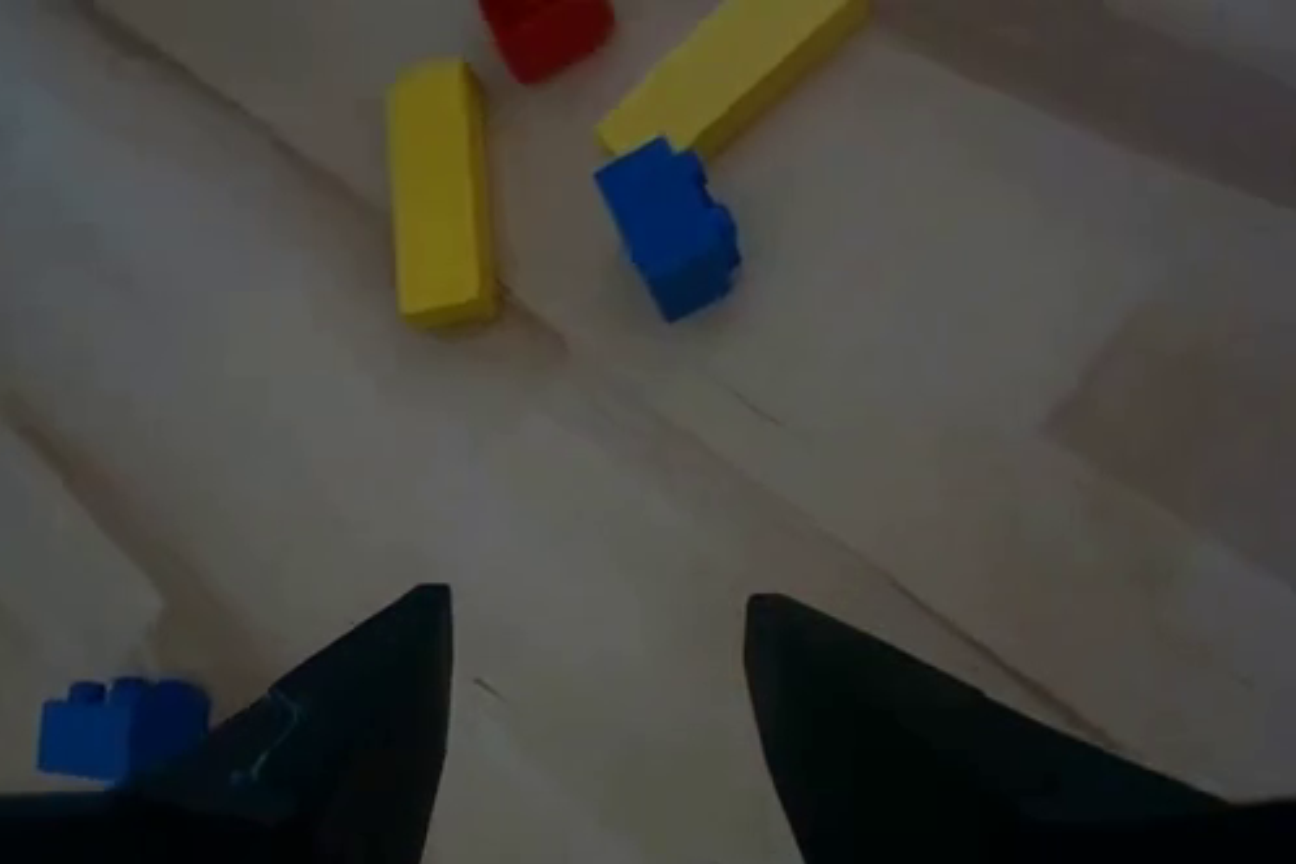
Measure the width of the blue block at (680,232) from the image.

Around 23 mm across.

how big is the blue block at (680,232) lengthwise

42 mm or so.

